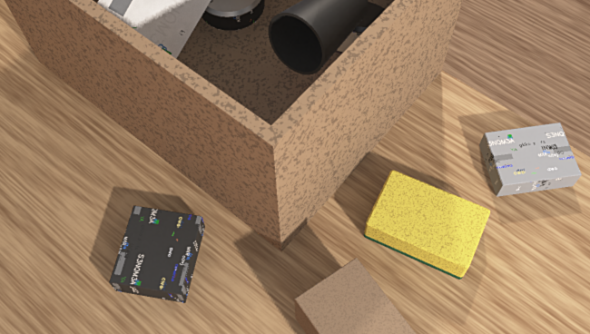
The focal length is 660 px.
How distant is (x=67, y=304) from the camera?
0.673 m

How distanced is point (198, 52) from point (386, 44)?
31.6 cm

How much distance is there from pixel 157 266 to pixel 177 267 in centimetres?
2.0

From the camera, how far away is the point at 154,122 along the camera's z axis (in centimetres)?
67.0

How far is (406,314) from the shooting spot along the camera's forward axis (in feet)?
2.182

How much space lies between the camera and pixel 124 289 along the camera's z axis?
668mm

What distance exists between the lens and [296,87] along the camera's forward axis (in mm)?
794

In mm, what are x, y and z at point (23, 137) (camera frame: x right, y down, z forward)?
(-320, -35, 769)

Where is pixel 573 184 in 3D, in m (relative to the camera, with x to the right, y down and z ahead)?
(0.300, 0.019, 0.727)

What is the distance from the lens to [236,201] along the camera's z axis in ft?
2.215

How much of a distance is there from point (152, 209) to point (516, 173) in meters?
0.385

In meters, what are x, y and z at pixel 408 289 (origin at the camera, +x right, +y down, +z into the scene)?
(0.115, 0.124, 0.677)

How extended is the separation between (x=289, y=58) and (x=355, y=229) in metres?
0.196

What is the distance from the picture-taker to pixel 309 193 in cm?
65.4

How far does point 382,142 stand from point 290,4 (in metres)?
0.233

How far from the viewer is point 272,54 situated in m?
0.819

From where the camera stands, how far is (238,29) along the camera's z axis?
0.832m
